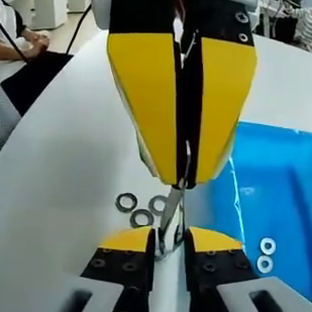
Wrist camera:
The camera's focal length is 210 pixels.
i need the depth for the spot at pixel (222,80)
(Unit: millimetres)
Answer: 61 millimetres
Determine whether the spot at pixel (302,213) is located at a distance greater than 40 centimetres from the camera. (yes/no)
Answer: no
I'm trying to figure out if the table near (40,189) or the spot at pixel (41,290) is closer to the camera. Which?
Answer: the spot at pixel (41,290)
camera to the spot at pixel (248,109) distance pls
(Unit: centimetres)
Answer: 28.3 centimetres
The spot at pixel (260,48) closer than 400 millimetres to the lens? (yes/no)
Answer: no
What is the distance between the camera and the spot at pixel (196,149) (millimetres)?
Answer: 65 millimetres
